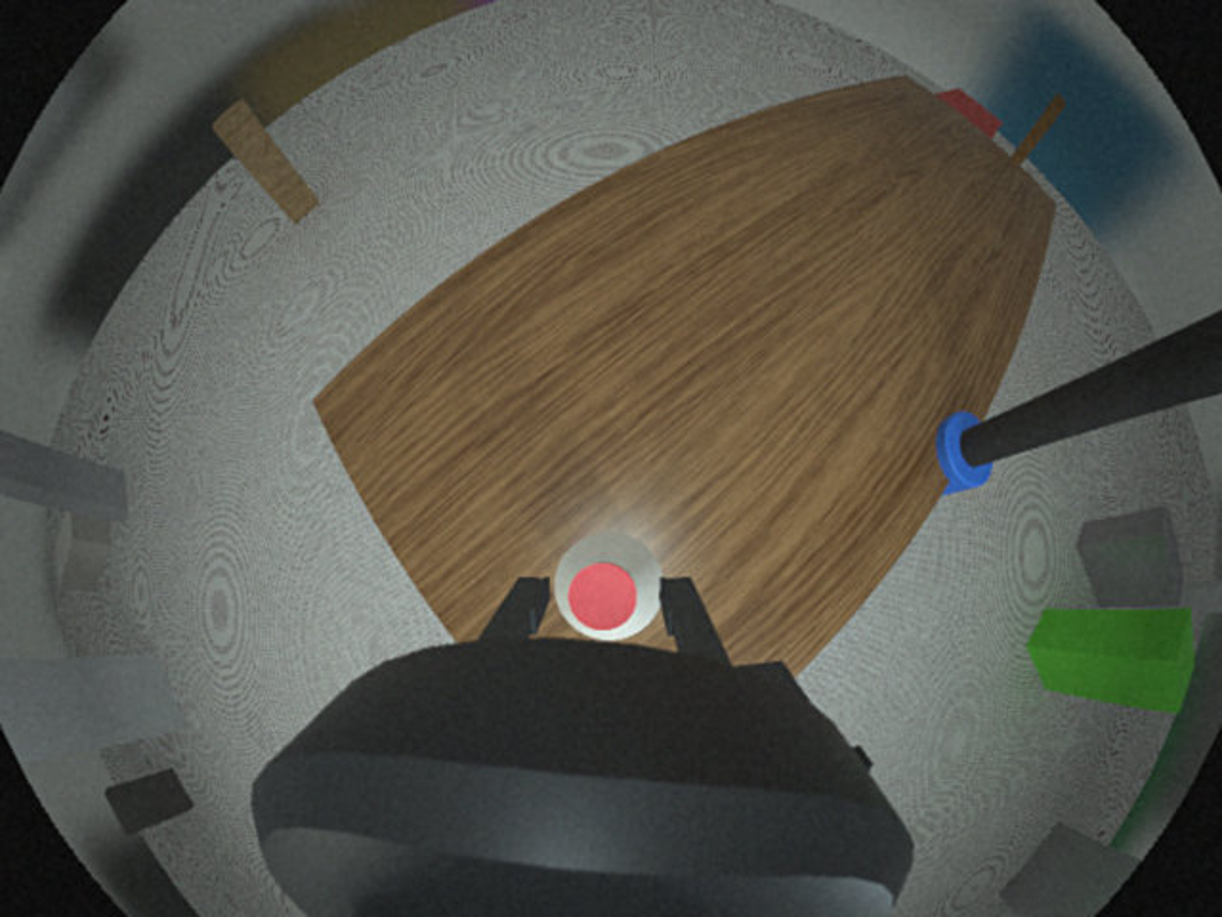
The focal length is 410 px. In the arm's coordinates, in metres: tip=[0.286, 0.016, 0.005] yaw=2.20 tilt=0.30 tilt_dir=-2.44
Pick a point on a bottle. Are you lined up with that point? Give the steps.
Bottle: pixel (608, 585)
Going straight down, the gripper lands at: (608, 583)
Error right in the picture: about -0.001 m
Error up in the picture: about -0.001 m
Picture right, in the arm's axes = (cos(yaw), sin(yaw)) = (cos(2.20), sin(2.20)) = (-0.589, 0.808)
Picture up, in the arm's axes = (-sin(yaw), cos(yaw)) = (-0.808, -0.589)
Move = error right * picture right + error up * picture up = -0.001 * (-0.589, 0.808) + (-0.001) * (-0.808, -0.589) = (0.001, 0.000) m
Target = tip + move = (0.286, 0.016) + (0.001, 0.000) = (0.287, 0.016) m
Length of the move = sqrt(0.001^2 + 0.000^2) = 0.001 m
Lined up (within 0.02 m)? 0.001 < 0.02, so yes
